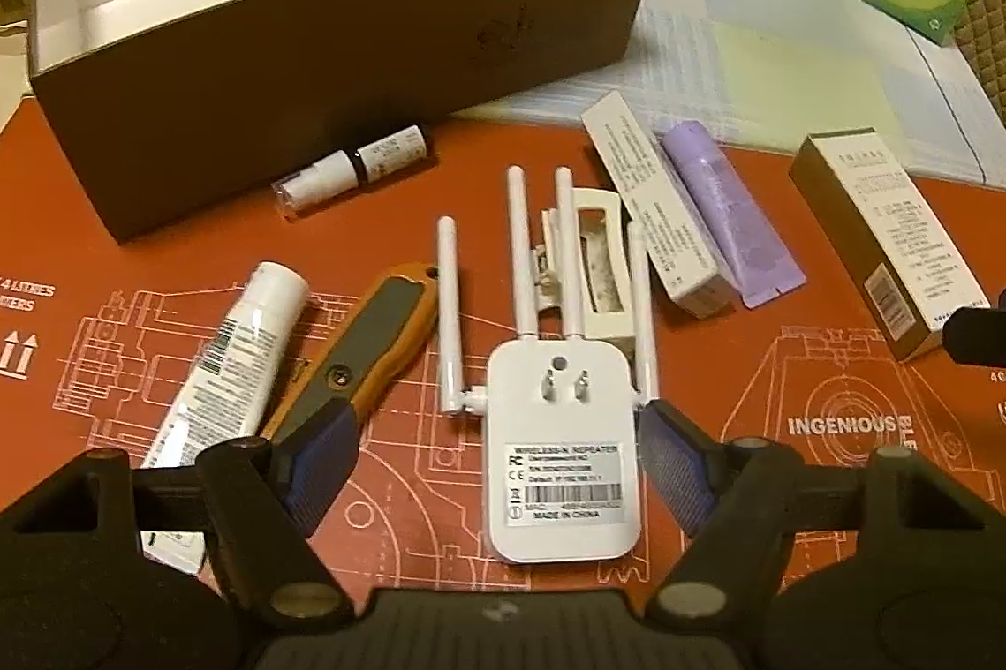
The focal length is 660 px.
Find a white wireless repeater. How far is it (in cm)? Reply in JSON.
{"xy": [558, 406], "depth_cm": 24.2}
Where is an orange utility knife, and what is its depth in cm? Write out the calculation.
Location: (381, 334)
Opposite edges: (331, 337), (389, 384)
Apparent span = √((389 - 331)² + (384 - 337)²) = 75 px
Real span ≈ 3.2 cm
Depth = focal length × real span / apparent span = 660 × 3.2 / 75 = 28.2 cm
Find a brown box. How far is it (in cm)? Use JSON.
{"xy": [219, 39], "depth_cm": 25.3}
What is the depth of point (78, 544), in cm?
6.0
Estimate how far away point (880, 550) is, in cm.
6.2
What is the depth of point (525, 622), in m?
0.058
